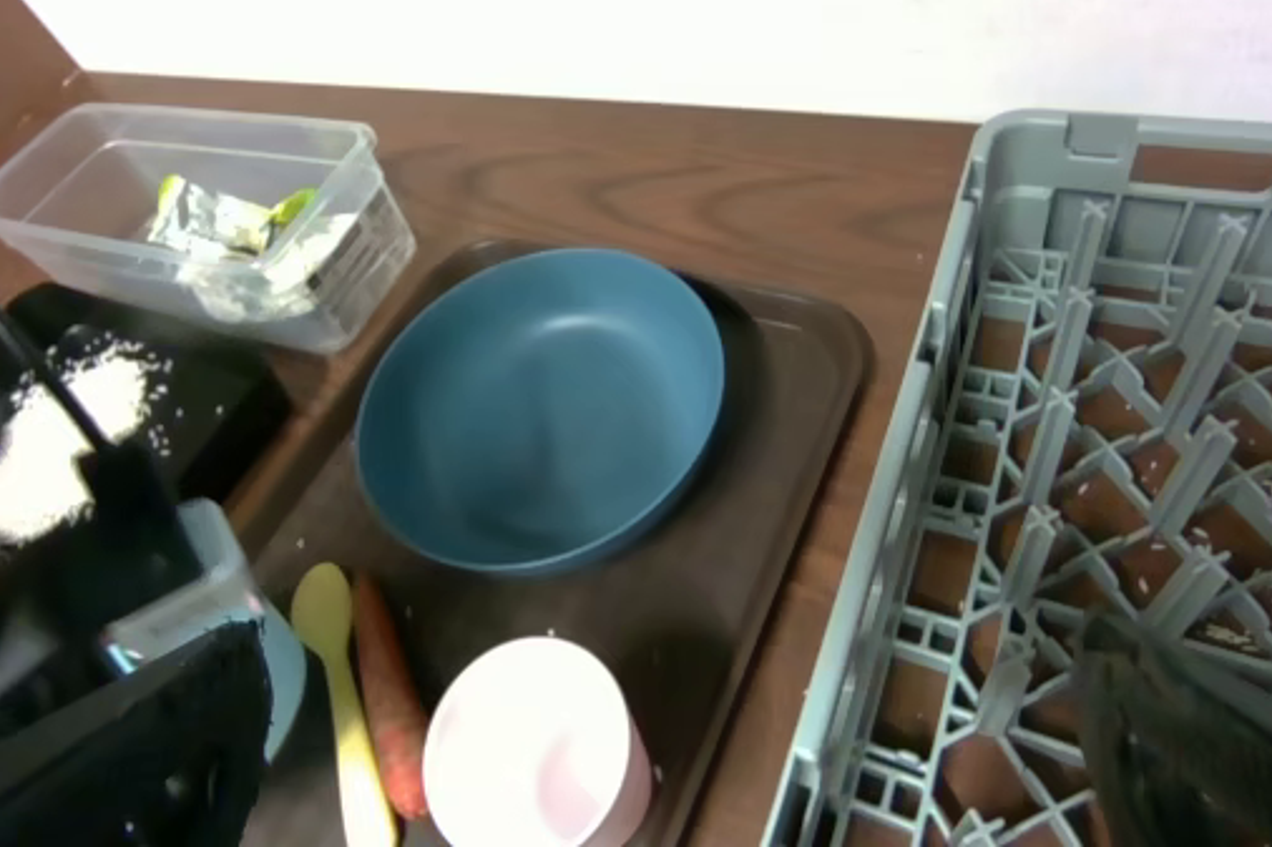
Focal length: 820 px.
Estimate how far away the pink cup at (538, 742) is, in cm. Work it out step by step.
Real size: about 7.8 cm
Edge pixels: (428, 742), (642, 742)
Size in pixels = 642 - 428 = 214 px
Distance = focal length * real size / size in pixels = 820 * 7.8 / 214 = 29.9 cm
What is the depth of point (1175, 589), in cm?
31.9
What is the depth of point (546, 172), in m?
0.619
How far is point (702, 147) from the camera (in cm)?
59.5
